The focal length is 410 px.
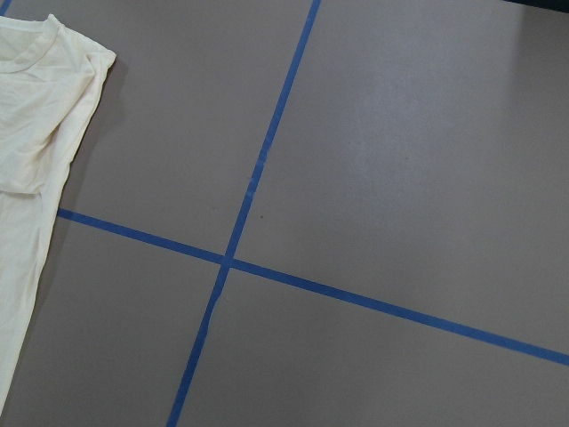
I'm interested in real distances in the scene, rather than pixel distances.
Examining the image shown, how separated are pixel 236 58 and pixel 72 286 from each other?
324mm

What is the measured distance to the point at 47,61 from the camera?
1.690 feet

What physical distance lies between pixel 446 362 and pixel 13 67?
61.2 cm

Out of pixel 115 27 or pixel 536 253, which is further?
pixel 115 27

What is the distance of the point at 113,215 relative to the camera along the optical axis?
45.9 cm

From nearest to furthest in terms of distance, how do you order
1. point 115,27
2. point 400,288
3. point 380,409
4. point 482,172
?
point 380,409, point 400,288, point 482,172, point 115,27

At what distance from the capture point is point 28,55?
0.52 meters

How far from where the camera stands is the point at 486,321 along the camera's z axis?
40.9cm

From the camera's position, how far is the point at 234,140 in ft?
1.56

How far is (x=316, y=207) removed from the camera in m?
0.45

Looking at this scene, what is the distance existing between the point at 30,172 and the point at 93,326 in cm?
19.5

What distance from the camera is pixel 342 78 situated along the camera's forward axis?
0.49 m

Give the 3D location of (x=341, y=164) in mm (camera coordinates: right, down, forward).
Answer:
(63, -54, 461)

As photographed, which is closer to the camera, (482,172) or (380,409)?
(380,409)

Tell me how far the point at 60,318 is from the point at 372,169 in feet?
1.21

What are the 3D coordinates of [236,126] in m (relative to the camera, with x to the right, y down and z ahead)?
(-0.058, -0.100, 0.480)

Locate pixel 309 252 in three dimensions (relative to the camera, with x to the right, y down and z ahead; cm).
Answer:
(2.6, 4.3, 43.6)

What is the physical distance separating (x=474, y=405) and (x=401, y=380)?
0.232ft

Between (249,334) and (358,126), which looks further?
(358,126)

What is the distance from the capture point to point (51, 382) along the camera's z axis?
41.5 cm

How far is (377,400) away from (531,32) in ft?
1.51

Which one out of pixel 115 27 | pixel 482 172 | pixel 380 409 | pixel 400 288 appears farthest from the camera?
pixel 115 27

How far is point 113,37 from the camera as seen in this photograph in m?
0.52
